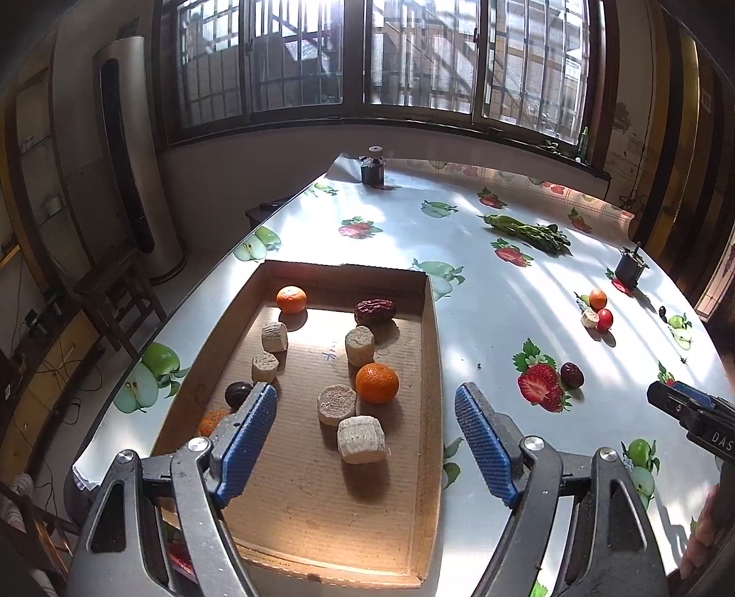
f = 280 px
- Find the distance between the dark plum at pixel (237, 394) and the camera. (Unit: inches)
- about 8.4 in
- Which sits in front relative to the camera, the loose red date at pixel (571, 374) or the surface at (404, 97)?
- the loose red date at pixel (571, 374)
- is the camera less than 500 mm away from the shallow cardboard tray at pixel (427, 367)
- yes
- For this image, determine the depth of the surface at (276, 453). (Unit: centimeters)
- about 19.4 cm
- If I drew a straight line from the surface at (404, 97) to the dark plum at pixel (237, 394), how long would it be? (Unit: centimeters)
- about 148.0 cm
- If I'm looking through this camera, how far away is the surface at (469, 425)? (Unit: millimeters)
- about 98 mm
